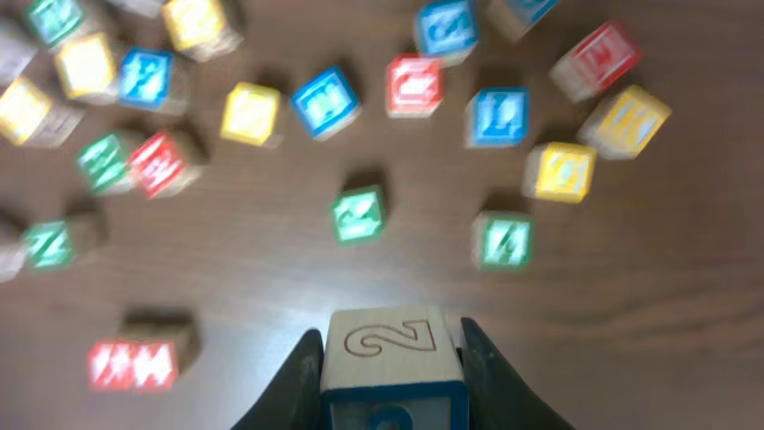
Input: In the horizontal range covered by the green block at (359, 204) and the cube at (561, 161), is the cube at (561, 161) at the right or left end?
(a) left (b) right
Output: b
Input: If a zoomed-in crop is centered on the green block at (359, 204) and I want it on the cube at (561, 161) instead, which way do I slide the crop, left or right?
(a) left (b) right
Output: b
